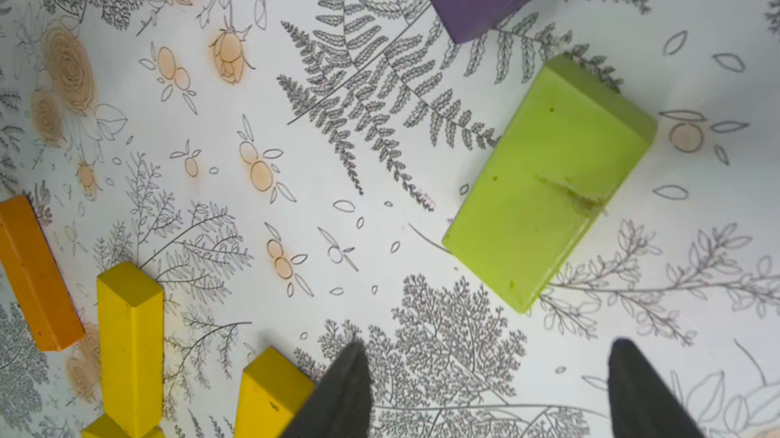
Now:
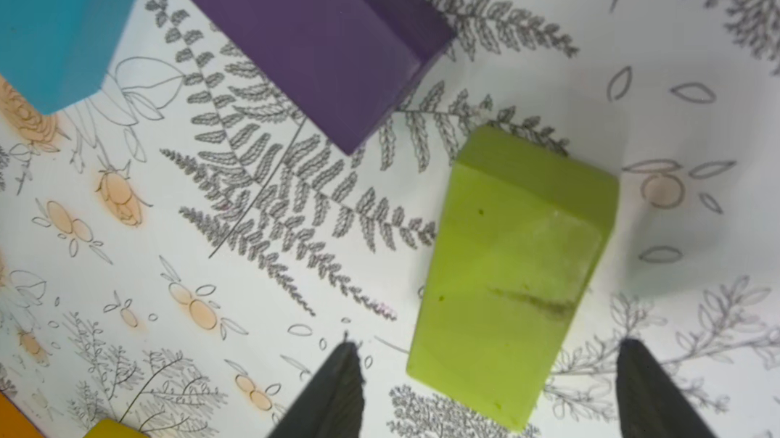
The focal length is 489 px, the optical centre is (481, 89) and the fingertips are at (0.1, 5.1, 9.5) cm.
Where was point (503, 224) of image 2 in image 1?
[566, 125]
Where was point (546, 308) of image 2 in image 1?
[578, 202]
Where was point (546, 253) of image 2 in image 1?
[594, 153]
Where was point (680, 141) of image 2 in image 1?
[710, 99]
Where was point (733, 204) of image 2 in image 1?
[738, 159]
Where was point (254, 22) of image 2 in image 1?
out of view
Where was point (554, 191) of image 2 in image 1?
[607, 107]
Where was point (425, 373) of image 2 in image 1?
[457, 243]
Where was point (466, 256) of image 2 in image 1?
[527, 144]
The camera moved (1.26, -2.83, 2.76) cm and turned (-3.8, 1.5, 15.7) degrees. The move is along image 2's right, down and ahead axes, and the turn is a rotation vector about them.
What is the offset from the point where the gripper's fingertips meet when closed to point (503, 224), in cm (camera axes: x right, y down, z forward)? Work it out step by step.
Same point in image 1: (566, 125)
Lens distortion: small
Corrected for the turn = (566, 125) rotated by (3.8, -1.5, -15.7) degrees = (555, 70)
Shift in y = 70 - 224 = -154 px
Pixels from centre = 70 - 89 = -19 px
Depth = (focal length · move down - pixels from centre · move ahead) / shift = (489 · (-2.83) - (-19) · 2.76) / (-154) = (-1383.87 - (-52.44)) / (-154) = -1331.43 / (-154) = 8.6 cm
Right of the camera ≈ 0.4 cm
Down from the camera ≈ 2.2 cm
From the fingertips = (right, down, depth) - fingertips = (0.4, 2.2, 8.6) - (0.1, 5.1, 9.5) = (0.3, -2.9, -0.9) cm
Would the fingertips close on that exact spot? no
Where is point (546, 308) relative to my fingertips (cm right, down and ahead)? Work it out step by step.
Same point in image 1: (578, 202)
Lens distortion: small
Corrected for the turn = (578, 202) rotated by (3.8, -1.5, -15.7) degrees = (586, 140)
Shift in y = 140 - 308 = -168 px
Pixels from centre = 140 - 89 = 51 px
Depth = (focal length · move down - pixels from centre · move ahead) / shift = (489 · (-2.83) - 51 · 2.76) / (-168) = (-1383.87 - 140.76) / (-168) = -1524.63 / (-168) = 9.1 cm
Right of the camera ≈ 1.2 cm
Down from the camera ≈ 3.8 cm
From the fingertips = (right, down, depth) - fingertips = (1.2, 3.8, 9.1) - (0.1, 5.1, 9.5) = (1.1, -1.3, -0.4) cm
Would the fingertips close on that exact spot? maybe
